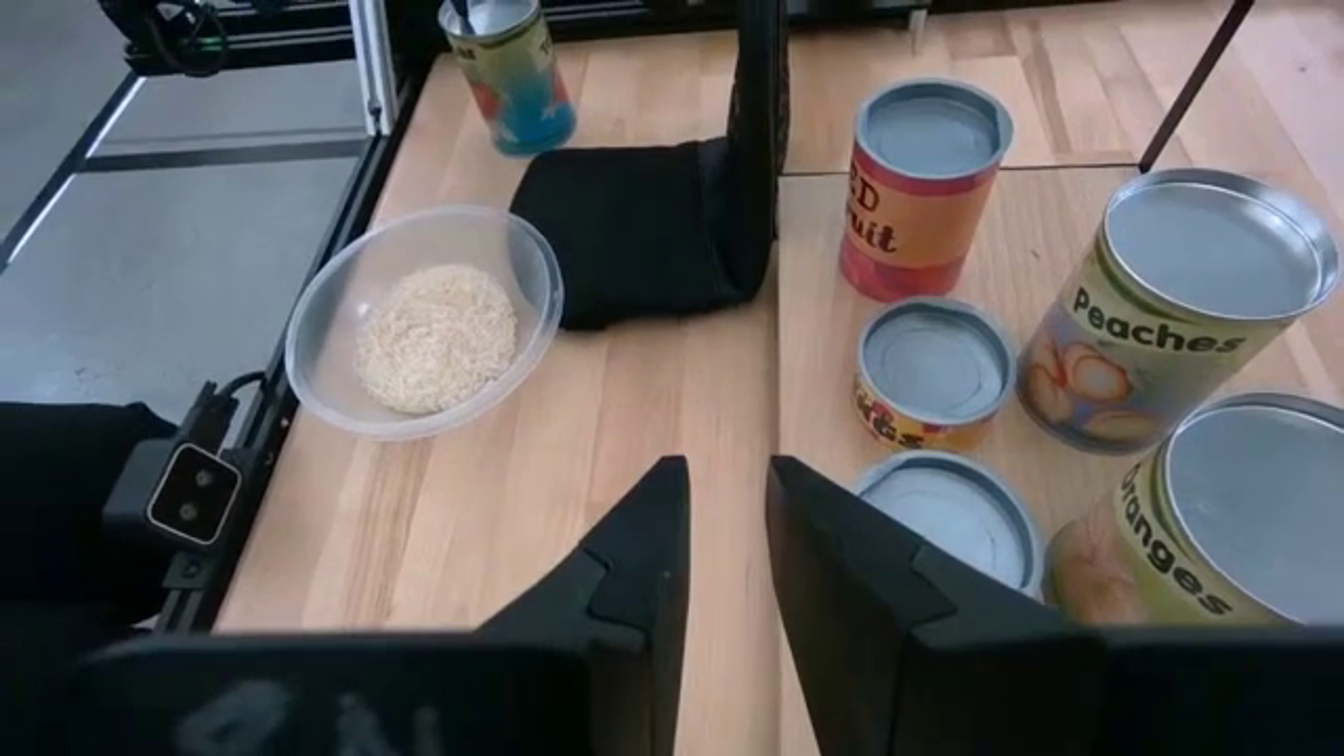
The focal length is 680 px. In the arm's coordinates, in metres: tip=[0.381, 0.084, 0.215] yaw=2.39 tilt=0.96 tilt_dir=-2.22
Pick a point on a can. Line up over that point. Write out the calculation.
Can: at (1210, 263)
Where the gripper would land: (764, 708)
Gap right in the picture ≈ 0.158 m
Gap up in the picture ≈ 0.111 m
Picture right, in the arm's axes = (cos(yaw), sin(yaw)) = (cos(2.39), sin(2.39)) = (-0.731, 0.683)
Picture up, in the arm's axes = (-sin(yaw), cos(yaw)) = (-0.683, -0.731)
Move = gap right · picture right + gap up · picture up = 0.158 · (-0.731, 0.683) + 0.111 · (-0.683, -0.731) = (-0.191, 0.027) m
Goal = tip + move = (0.381, 0.084) + (-0.191, 0.027) = (0.190, 0.111) m
Length of the move = √((-0.191)² + 0.027²) = 0.193 m
Lined up already (within 0.02 m)? 0.193 ≥ 0.02, so no
